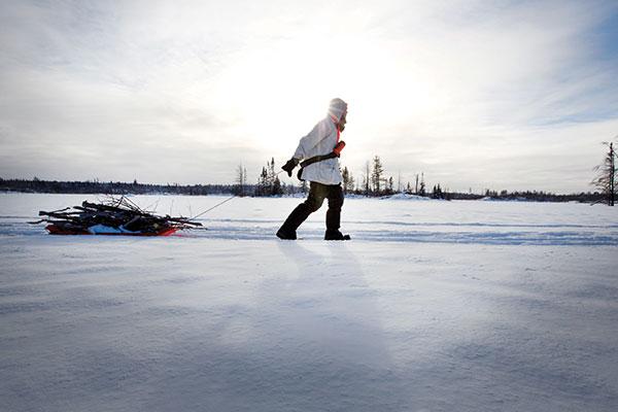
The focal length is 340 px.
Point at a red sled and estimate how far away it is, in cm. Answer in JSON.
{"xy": [87, 232], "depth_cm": 409.8}
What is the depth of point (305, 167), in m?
4.275
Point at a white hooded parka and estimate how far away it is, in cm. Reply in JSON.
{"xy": [322, 147], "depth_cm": 425.2}
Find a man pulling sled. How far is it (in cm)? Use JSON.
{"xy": [319, 173], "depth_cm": 419.6}
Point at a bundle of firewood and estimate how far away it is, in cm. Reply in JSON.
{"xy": [112, 219], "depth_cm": 433.5}
